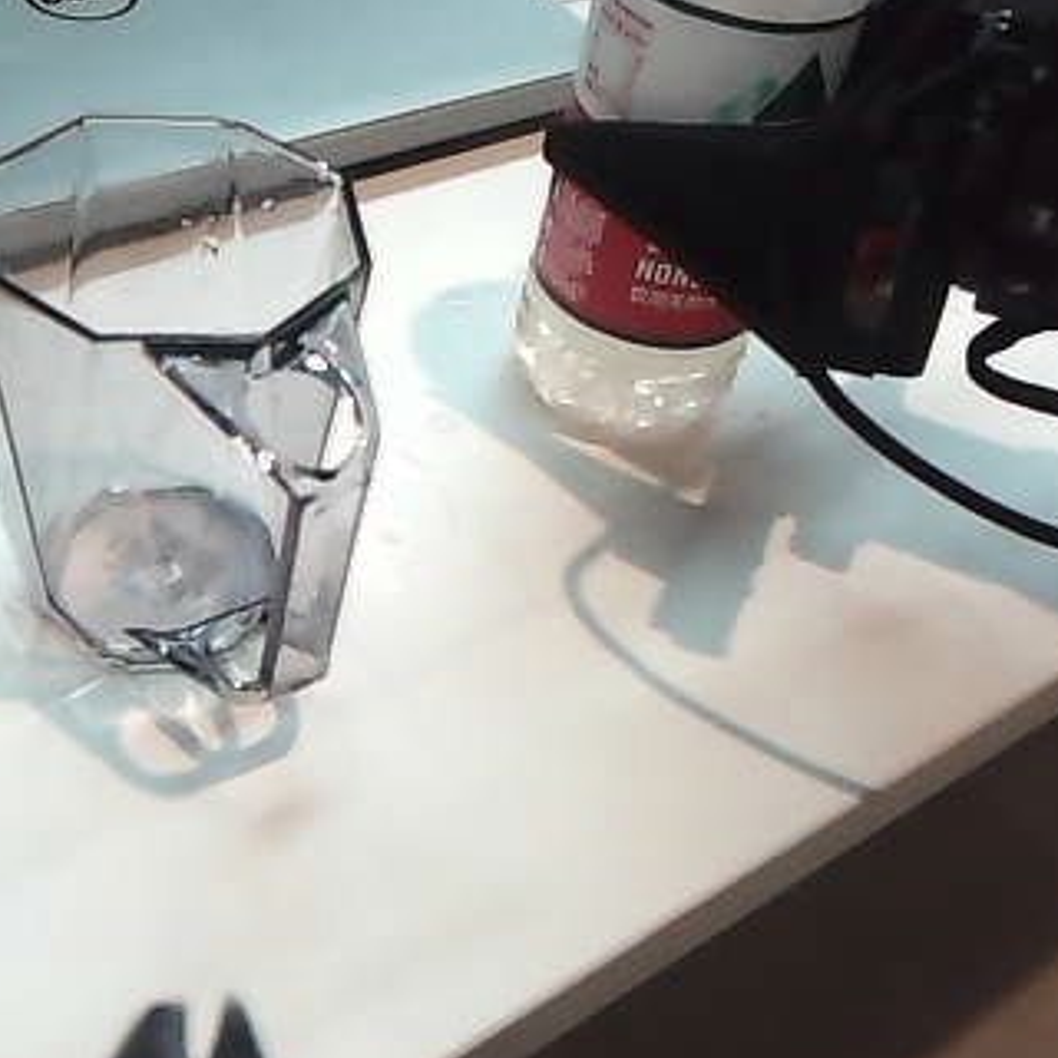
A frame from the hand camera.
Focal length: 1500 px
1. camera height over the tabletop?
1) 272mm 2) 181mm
1
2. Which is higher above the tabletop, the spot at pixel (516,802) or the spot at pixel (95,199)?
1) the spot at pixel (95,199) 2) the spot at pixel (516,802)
1
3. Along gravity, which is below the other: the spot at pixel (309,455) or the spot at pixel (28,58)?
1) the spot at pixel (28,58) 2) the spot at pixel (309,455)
1
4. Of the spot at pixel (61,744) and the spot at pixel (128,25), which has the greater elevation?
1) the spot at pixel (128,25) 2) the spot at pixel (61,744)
1
